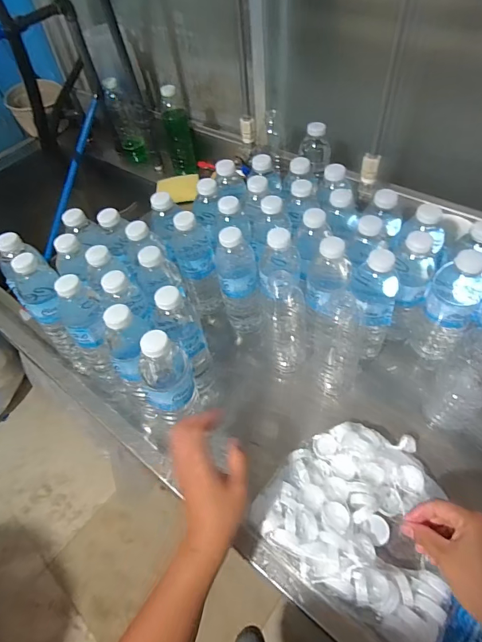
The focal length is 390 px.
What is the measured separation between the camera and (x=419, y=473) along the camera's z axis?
49.9 cm

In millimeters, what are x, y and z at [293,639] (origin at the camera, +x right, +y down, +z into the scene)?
(140, 836, 1124)

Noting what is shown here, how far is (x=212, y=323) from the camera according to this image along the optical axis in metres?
0.688

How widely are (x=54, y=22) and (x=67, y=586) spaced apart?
1664 mm

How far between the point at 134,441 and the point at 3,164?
933 millimetres

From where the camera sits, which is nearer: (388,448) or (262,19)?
(388,448)

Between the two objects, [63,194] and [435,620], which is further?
[63,194]

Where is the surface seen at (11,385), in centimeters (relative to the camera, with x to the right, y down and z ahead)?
(-84.2, 22.9, 144.9)

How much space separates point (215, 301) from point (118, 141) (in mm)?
600

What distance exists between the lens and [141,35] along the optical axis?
37.91 inches

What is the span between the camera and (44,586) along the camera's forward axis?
1252 millimetres

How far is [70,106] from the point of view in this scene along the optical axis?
3.518 ft

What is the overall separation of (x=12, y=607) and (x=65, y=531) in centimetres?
22.2

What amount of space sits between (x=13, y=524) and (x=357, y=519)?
4.238 feet

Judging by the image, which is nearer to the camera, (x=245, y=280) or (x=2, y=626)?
(x=245, y=280)

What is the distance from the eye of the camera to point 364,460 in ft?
1.654

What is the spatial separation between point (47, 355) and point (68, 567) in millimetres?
909

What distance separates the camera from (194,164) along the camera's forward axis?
3.095 ft

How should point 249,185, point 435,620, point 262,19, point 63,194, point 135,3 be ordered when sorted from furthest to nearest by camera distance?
point 63,194 → point 135,3 → point 262,19 → point 249,185 → point 435,620

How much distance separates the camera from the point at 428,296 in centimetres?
52.1

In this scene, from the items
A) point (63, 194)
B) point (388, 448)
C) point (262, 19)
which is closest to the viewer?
point (388, 448)

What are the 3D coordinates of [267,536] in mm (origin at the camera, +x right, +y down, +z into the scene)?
(31, 245, 476)

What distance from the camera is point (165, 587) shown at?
1.282ft
